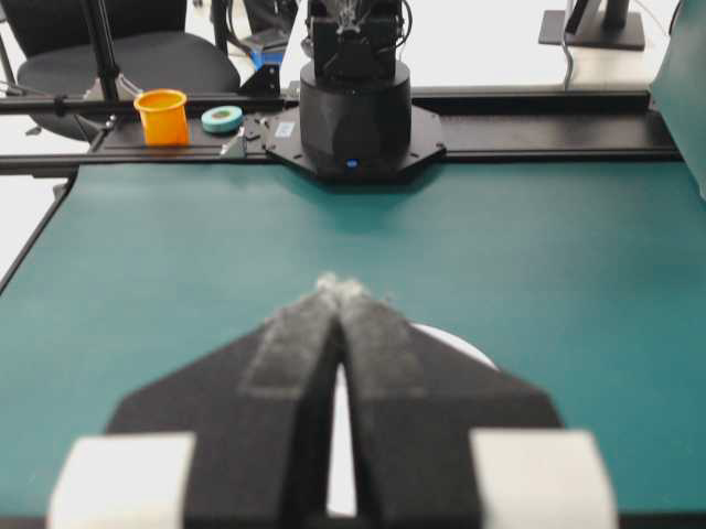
Say the depth of the spot at pixel (455,108). [inches] Format: JSON

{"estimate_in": 36.5}

How much depth separates the spot at pixel (648,413) from the orange cup seen at (162,116)? [inches] Format: JSON

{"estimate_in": 11.9}

Depth order question: does the spot at pixel (427,303) come after the spot at pixel (341,42) going away from the camera? Format: JSON

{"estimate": false}

Distance between the orange cup seen at (162,116) and the spot at pixel (291,223) please
[inches] Format: JSON

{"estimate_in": 8.7}

Tell me the distance from the viewpoint to the spot at pixel (458,300). [inches] Format: JSON

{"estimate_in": 23.7}

How far is the spot at pixel (291,223) from where the picture was taken? [inches] Format: JSON

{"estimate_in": 27.7}

What depth would a depth sensor at the camera report for the spot at pixel (672,475)? [inches] Format: JSON

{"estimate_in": 17.9}

